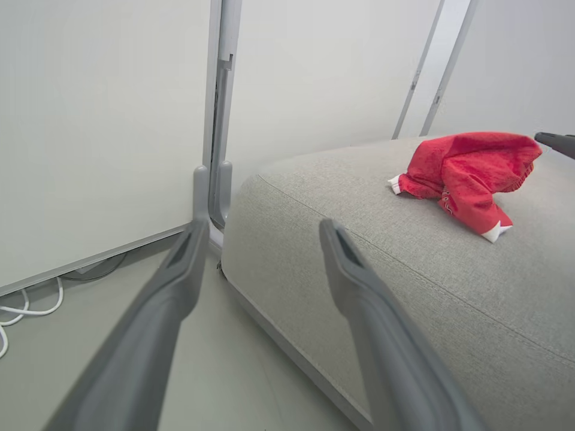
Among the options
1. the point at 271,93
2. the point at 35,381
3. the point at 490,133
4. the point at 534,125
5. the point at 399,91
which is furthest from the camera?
the point at 399,91

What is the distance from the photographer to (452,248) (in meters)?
0.348

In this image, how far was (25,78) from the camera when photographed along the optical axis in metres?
0.400

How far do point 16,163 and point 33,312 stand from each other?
309 millimetres

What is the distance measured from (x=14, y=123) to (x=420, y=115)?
60.84 inches

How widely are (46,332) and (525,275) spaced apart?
765 mm

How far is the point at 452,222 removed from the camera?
1.274ft

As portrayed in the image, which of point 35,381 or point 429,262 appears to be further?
point 35,381

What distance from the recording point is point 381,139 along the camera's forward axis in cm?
145.7

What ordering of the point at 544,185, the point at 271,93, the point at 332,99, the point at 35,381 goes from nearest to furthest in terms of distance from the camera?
the point at 35,381, the point at 544,185, the point at 271,93, the point at 332,99

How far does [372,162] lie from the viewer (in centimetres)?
55.0

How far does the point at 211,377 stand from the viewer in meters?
0.523

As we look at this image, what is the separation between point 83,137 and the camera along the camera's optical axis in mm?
498

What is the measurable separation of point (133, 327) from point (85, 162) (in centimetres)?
58.4

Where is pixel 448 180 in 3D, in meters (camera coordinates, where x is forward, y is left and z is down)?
(0.385, -0.210, -0.046)

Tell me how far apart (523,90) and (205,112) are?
1.248 metres

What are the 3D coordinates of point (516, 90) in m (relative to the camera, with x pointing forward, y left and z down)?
(1.158, -0.919, -0.503)

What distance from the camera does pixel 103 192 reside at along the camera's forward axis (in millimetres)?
570

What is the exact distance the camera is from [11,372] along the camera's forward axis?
17.96 inches

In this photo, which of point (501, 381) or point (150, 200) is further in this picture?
point (150, 200)

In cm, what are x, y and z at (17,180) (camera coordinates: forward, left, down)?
(45.2, 44.9, -5.8)

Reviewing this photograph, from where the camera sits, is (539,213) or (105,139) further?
(105,139)

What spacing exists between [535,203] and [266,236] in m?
0.465
